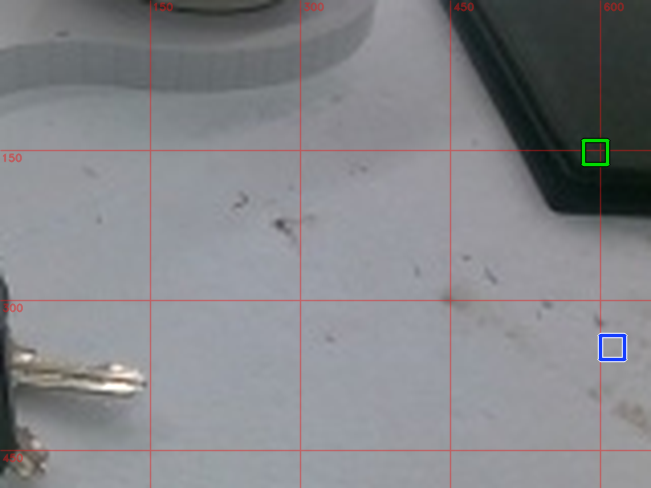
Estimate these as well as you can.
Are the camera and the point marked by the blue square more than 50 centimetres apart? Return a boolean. False
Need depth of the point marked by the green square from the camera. 27.2 centimetres.
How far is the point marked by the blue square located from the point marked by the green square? 6.8 centimetres.
